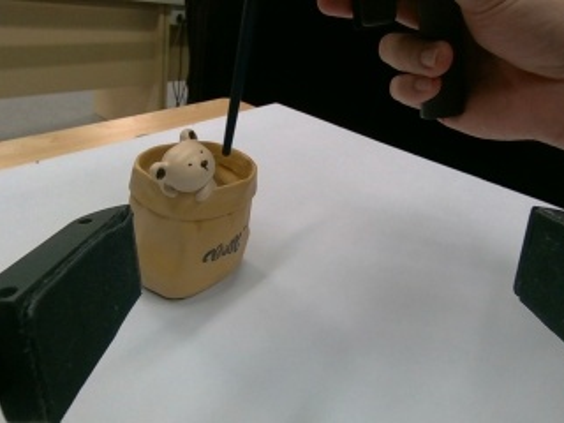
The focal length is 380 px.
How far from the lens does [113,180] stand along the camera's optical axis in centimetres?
35.2

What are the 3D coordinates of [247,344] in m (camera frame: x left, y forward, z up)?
(0.020, 0.224, -0.078)

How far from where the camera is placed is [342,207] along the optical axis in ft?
1.269

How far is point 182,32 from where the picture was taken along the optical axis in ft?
6.061

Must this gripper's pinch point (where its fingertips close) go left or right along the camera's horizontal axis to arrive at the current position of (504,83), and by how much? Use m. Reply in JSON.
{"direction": "right", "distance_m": 0.110}

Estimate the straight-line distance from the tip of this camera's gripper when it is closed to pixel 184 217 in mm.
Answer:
120

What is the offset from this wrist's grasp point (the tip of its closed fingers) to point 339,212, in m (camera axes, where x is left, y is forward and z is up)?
(-0.045, 0.265, 0.001)

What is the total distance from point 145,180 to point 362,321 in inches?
6.46

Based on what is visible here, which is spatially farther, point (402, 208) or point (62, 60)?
point (62, 60)

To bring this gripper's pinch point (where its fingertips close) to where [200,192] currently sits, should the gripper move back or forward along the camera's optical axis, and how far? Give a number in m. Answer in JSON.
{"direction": "forward", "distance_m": 0.095}

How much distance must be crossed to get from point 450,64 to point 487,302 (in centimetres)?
19.2

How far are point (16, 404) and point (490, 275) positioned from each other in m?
0.349

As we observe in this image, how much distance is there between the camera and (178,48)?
1871 millimetres

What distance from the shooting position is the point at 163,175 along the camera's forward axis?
193mm

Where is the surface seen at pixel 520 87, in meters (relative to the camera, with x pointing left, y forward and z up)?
(-0.127, 0.201, 0.066)

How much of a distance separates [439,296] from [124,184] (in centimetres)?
28.6

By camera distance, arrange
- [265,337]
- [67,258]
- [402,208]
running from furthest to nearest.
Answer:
[402,208], [265,337], [67,258]

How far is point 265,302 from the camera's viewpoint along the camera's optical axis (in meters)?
0.256

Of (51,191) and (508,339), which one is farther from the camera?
(51,191)

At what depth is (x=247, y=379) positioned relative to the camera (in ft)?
0.670

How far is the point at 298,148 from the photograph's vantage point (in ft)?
1.621

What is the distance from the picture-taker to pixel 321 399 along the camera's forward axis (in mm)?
202

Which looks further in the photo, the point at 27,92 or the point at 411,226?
the point at 27,92

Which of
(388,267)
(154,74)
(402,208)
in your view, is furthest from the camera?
(154,74)

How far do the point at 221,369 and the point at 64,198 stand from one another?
8.04 inches

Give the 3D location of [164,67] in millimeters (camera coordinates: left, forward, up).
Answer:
(569, 1858, 698)

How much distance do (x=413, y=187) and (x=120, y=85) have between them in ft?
5.444
